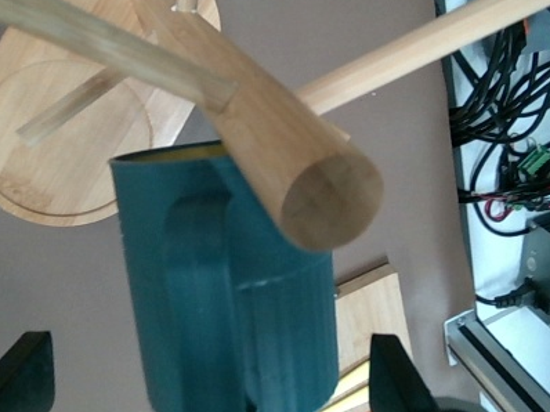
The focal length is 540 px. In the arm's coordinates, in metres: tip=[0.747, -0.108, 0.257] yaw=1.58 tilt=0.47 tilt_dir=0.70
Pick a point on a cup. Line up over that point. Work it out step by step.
Cup: pixel (227, 309)
Going straight down, the gripper lands at: (211, 364)
Gap right in the image ≈ 0.004 m
Gap up in the image ≈ 0.027 m
Image right, in the arm's axes = (cos(yaw), sin(yaw)) = (cos(1.58), sin(1.58)) = (-0.009, 1.000)
Image up, in the arm's axes = (-sin(yaw), cos(yaw)) = (-1.000, -0.009)
Move = gap right * image right + gap up * image up = 0.004 * (-0.009, 1.000) + 0.027 * (-1.000, -0.009) = (-0.027, 0.004) m
Goal = tip + move = (0.747, -0.108) + (-0.027, 0.004) = (0.720, -0.104) m
Length of the move = sqrt((-0.027)^2 + 0.004^2) = 0.027 m
Lined up before the move (within 0.02 m)? 0.027 >= 0.02, so no
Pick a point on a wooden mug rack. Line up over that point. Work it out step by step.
Wooden mug rack: pixel (268, 129)
Going straight down, the gripper lands at: (211, 364)
Gap right in the image ≈ 0.015 m
Gap up in the image ≈ 0.080 m
Image right, in the arm's axes = (cos(yaw), sin(yaw)) = (cos(1.58), sin(1.58)) = (-0.009, 1.000)
Image up, in the arm's axes = (-sin(yaw), cos(yaw)) = (-1.000, -0.009)
Move = gap right * image right + gap up * image up = 0.015 * (-0.009, 1.000) + 0.080 * (-1.000, -0.009) = (-0.080, 0.014) m
Goal = tip + move = (0.747, -0.108) + (-0.080, 0.014) = (0.667, -0.094) m
Length of the move = sqrt((-0.080)^2 + 0.014^2) = 0.081 m
Lined up before the move (within 0.02 m)? 0.081 >= 0.02, so no
